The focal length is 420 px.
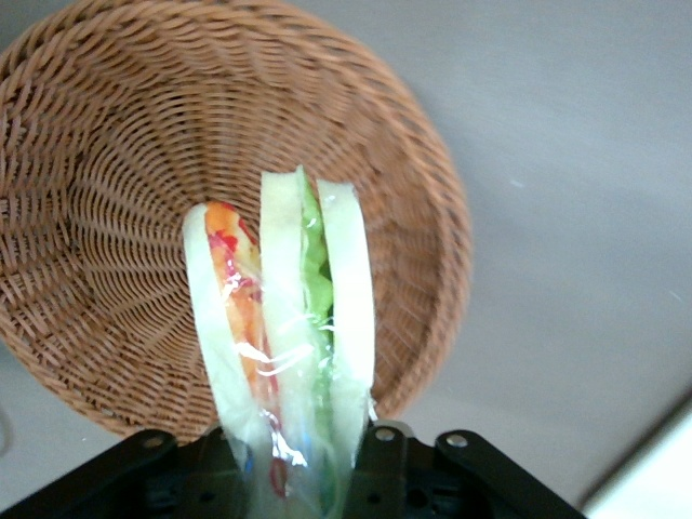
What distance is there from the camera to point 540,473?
373 millimetres

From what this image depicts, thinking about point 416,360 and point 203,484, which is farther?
point 416,360

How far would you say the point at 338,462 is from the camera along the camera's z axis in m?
0.109

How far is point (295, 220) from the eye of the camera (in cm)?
11.5

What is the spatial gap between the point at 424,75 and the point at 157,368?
27.6cm

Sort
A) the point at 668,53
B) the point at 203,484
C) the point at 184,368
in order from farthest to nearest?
1. the point at 184,368
2. the point at 668,53
3. the point at 203,484

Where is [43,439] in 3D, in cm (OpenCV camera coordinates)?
(-26.9, 15.3, 36.7)

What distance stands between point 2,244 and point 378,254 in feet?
0.748

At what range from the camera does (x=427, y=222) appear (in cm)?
23.5

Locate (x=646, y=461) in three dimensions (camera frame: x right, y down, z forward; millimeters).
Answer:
(251, 166, 353)

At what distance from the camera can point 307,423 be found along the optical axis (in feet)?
0.357

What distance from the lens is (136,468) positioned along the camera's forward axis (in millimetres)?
102

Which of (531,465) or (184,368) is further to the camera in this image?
(531,465)

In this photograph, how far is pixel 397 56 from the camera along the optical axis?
24.4 centimetres

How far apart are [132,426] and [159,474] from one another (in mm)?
219

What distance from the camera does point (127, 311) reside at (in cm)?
30.0

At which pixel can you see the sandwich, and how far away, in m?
(288, 336), 0.109 m

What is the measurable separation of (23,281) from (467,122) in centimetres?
29.5
